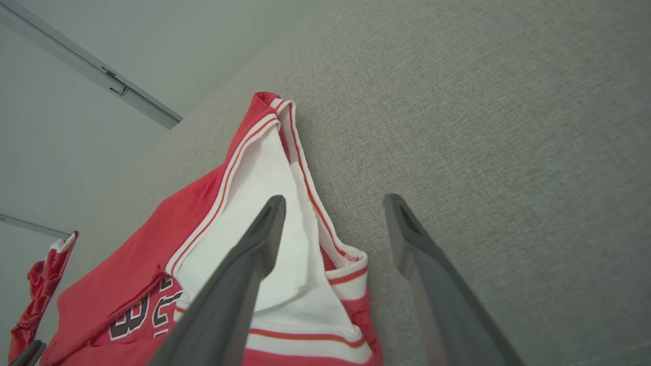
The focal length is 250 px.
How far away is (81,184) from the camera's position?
0.907 m

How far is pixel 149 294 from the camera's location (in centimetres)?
23.6

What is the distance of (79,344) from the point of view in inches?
10.11

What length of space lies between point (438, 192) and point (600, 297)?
7.8cm

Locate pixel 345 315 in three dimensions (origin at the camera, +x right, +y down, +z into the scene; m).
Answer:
(0.010, 0.066, 0.124)

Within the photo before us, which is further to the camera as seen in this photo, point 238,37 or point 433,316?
point 238,37

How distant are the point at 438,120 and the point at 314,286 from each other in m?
0.121

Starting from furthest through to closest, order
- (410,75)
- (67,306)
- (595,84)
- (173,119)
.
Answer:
(173,119)
(67,306)
(410,75)
(595,84)

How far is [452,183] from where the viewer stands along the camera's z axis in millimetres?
136

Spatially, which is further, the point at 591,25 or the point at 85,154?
the point at 85,154

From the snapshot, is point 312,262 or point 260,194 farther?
point 260,194

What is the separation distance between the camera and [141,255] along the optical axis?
0.260 metres

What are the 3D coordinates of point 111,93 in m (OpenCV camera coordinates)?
(-0.593, -0.249, 0.680)

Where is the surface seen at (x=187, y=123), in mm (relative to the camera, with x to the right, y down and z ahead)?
(-215, -93, 393)

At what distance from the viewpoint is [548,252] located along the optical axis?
0.354ft

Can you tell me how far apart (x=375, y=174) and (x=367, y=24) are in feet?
0.546

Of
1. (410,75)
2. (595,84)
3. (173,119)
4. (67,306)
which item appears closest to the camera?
(595,84)

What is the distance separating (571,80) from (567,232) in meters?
0.080

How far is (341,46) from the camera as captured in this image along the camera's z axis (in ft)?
0.802

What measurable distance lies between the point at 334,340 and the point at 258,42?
708mm

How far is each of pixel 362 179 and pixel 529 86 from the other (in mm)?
106

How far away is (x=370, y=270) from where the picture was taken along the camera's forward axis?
0.145m

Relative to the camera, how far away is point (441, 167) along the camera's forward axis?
142 millimetres
